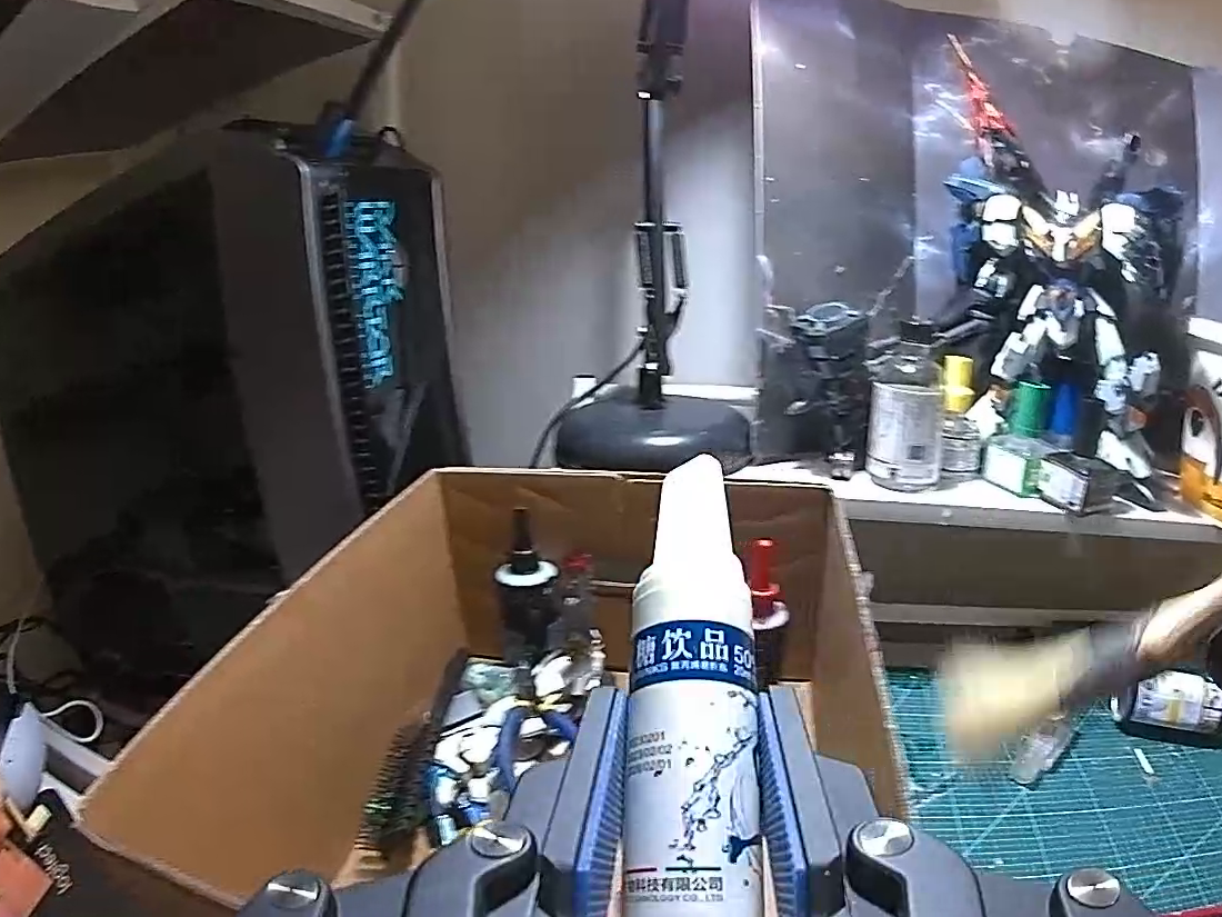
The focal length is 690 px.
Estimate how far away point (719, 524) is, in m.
0.141
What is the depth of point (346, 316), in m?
0.375
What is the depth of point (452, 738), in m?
0.365
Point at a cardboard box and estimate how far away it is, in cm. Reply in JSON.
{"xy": [249, 775], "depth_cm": 24.5}
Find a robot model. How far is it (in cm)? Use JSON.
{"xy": [1051, 273], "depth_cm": 41.7}
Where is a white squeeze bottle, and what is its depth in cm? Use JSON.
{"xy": [693, 850], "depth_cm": 9.7}
